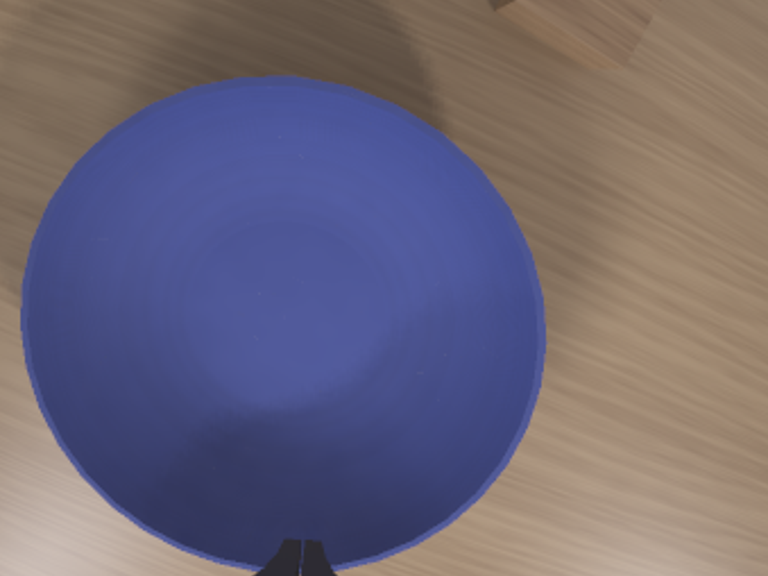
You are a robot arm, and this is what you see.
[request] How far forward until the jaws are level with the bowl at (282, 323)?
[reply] 13.5cm.
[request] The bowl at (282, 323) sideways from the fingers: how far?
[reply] Roughly 1.9cm left for the bowl at (282, 323).
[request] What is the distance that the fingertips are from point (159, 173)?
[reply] approx 15.2cm
